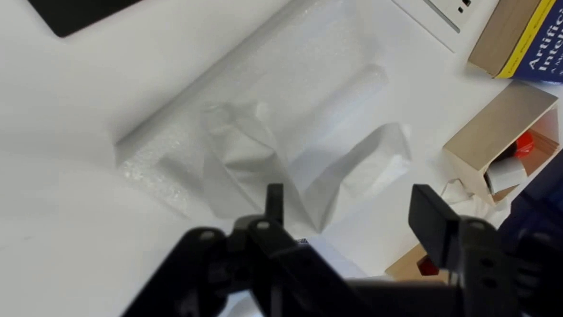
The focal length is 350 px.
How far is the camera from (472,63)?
407mm

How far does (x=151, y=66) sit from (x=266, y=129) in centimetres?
11.6

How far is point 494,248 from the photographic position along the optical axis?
0.345ft

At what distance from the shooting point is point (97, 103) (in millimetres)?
262

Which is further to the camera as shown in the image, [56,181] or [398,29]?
[398,29]

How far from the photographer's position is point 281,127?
342mm

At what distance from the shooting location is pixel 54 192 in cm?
28.8

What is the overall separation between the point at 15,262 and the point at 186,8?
0.267 m

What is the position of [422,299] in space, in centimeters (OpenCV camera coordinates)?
(3.6, 3.6, 8.9)

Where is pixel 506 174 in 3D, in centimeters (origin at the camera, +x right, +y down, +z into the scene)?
(30.4, 2.2, 47.2)

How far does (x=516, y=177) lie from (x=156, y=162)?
0.459 meters

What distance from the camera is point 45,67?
9.23 inches

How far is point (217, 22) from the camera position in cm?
26.5

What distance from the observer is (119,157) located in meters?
0.294

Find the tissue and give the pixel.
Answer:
[249, 154]

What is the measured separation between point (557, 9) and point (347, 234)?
360 mm

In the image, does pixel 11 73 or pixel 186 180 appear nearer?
pixel 11 73

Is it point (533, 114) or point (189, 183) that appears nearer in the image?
point (189, 183)
